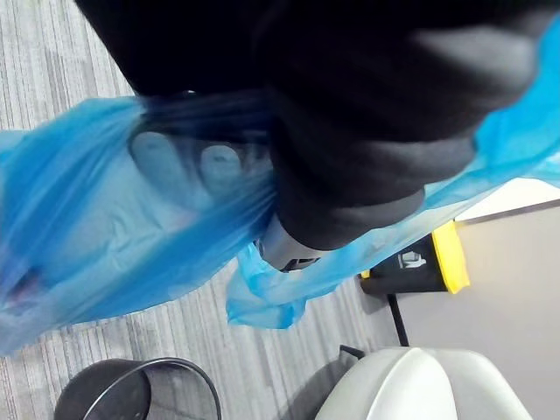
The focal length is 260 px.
point 409,304 observed depth: 1546 millimetres
closest between point 506,229 and point 7,78: Point 7,78
point 331,332 distance from lens: 1067 millimetres
point 143,277 camera depth: 101 millimetres
measured distance point 310,336 to point 367,167: 1031 millimetres
